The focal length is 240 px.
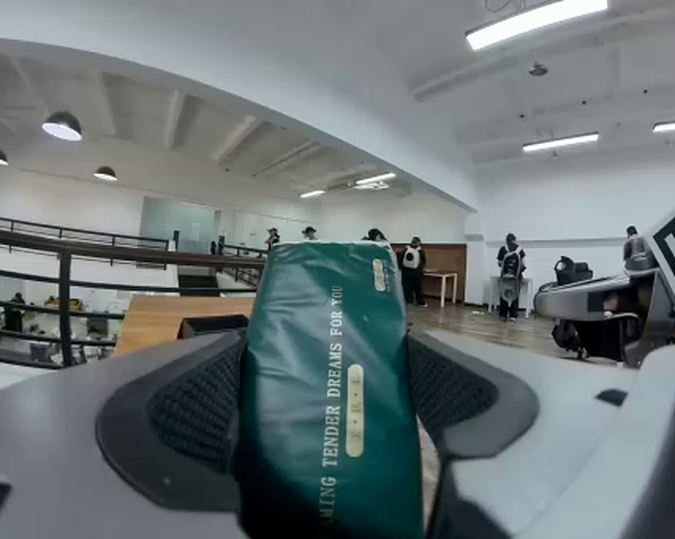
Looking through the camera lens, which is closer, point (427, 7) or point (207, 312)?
point (207, 312)

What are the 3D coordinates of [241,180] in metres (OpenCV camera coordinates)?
(-2.855, -2.547, 6.330)

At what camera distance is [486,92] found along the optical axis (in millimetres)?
2606

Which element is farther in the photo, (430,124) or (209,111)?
(209,111)

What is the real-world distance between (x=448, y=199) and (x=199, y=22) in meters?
4.218

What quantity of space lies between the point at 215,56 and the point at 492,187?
5.453 m

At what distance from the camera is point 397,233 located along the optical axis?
20.126ft

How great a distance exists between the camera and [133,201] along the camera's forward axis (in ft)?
15.849

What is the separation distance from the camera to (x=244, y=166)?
20.019 ft

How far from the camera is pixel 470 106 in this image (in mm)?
3003

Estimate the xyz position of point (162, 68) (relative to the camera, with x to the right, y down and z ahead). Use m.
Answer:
(-1.138, -1.239, 0.949)

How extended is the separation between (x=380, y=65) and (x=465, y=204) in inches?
117.71

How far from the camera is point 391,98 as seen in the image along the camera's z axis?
8.242 feet

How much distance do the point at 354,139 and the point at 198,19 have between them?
1.761m

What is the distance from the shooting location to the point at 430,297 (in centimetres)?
573.0

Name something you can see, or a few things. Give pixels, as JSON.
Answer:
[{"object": "green packet", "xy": [334, 419]}]

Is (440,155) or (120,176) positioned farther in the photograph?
(120,176)

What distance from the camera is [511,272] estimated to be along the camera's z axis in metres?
4.006
